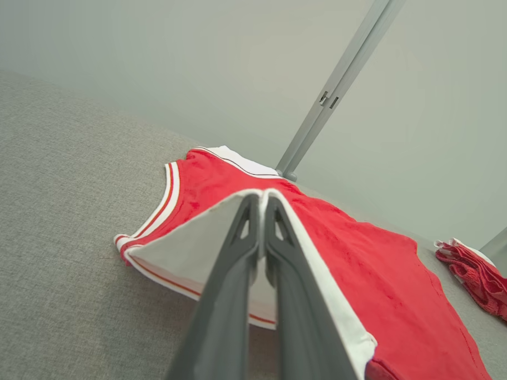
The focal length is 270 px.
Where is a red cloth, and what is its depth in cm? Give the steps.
Pixel: (498, 294)
Edges: (481, 307), (503, 277)
Span in the image = sqrt((503 - 481)^2 + (307 - 277)^2) = 37 px
True span ≈ 5.8 cm
Distance = focal length * true span / span in the image = 270 * 5.8 / 37 = 42.3 cm
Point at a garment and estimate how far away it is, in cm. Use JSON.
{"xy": [392, 309], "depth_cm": 29.3}
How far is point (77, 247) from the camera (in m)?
0.199
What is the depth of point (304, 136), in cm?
76.4
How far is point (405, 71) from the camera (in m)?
0.694
